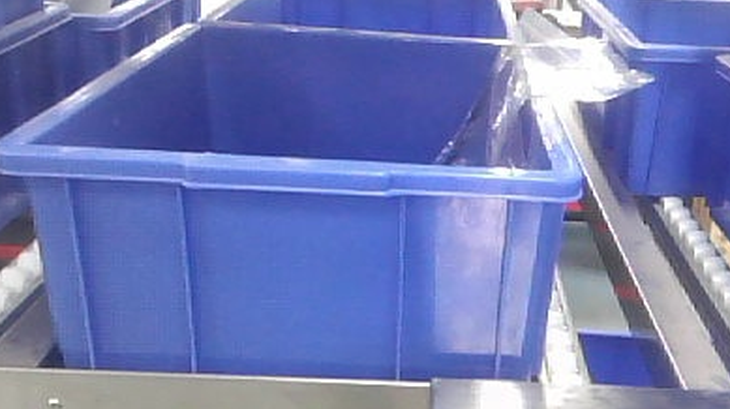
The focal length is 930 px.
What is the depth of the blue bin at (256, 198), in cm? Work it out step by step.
Real span ≈ 31.9 cm
Endpoints: (31, 189), (561, 212)
Span in the image = √((561 - 31)² + (212 - 189)²) = 530 px
Depth = focal length × real span / span in the image = 930 × 31.9 / 530 = 56.0 cm
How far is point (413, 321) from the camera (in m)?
0.600
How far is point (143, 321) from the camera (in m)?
0.601
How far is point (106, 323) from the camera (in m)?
0.602
